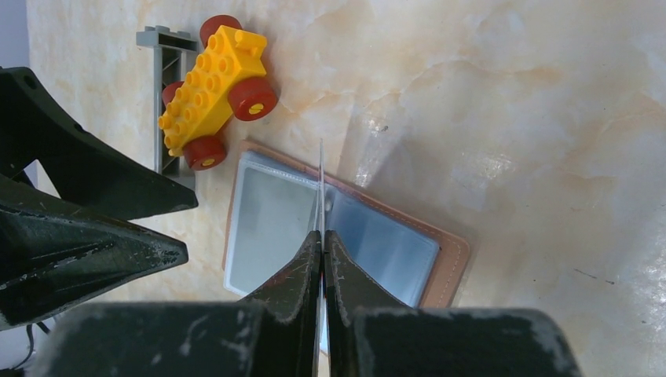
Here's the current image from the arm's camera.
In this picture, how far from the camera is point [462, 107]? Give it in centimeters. From the look of it, point [462, 107] is 14.6 cm from the camera.
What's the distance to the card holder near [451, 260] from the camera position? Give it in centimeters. The card holder near [451, 260] is at a depth of 15.7 cm.
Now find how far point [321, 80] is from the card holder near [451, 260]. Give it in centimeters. The distance from the card holder near [451, 260] to point [321, 80] is 11.7 cm.
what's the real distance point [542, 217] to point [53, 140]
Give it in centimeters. The straight-line distance between point [542, 217] and point [53, 140] is 25.5 cm.
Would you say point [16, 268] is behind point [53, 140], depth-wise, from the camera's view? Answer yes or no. No
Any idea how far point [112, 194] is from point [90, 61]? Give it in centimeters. Going straight from point [112, 194] to point [90, 61] covers 26.6 cm.
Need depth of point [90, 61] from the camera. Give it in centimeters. The depth of point [90, 61] is 38.6 cm.
